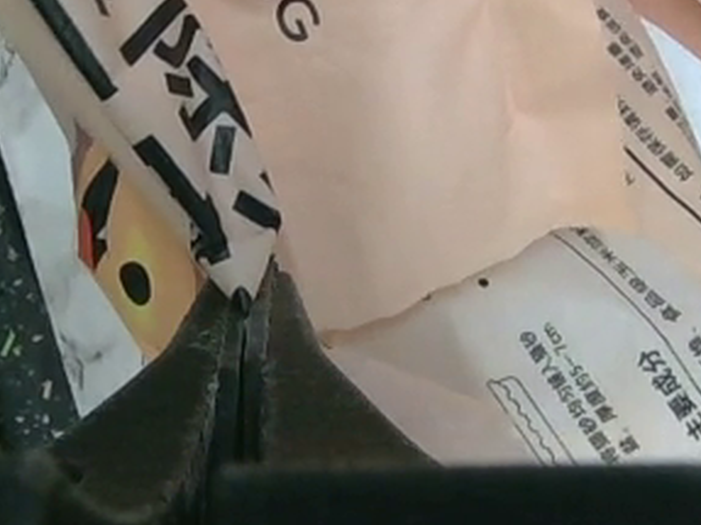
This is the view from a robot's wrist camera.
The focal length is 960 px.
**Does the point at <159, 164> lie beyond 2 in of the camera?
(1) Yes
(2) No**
1

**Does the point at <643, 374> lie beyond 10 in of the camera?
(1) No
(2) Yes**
1

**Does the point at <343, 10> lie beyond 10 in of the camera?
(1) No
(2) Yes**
1

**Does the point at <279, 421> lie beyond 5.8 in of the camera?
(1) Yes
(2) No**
2

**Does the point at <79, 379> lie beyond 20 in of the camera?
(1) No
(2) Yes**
1

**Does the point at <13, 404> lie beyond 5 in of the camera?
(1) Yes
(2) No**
1

